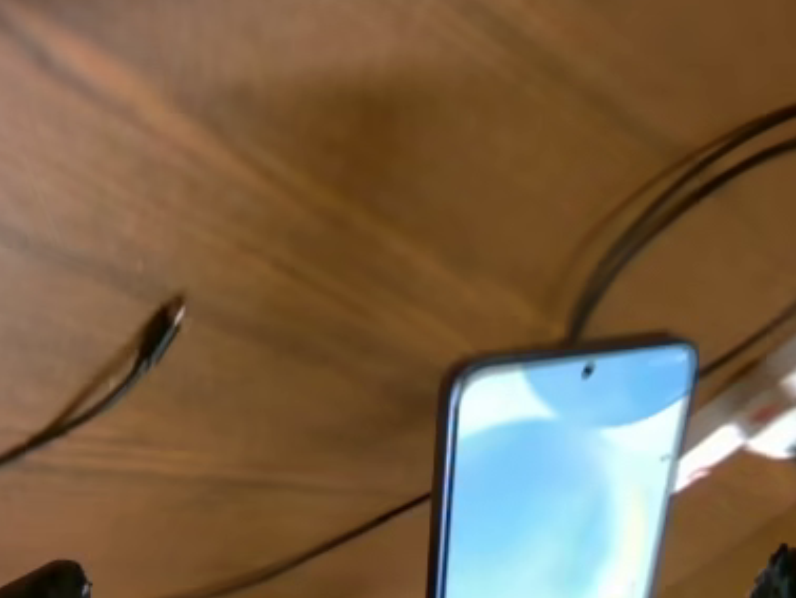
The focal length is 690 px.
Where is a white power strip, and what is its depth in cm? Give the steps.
Pixel: (759, 417)
Edges: (741, 374), (795, 449)
Apparent size = sqrt((795 - 741)^2 + (449 - 374)^2) = 92 px
Physical size: about 6.7 cm
Depth = focal length * physical size / apparent size = 690 * 6.7 / 92 = 50.2 cm
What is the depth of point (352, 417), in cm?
39.1
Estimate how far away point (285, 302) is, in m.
0.309
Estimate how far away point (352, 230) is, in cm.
29.3
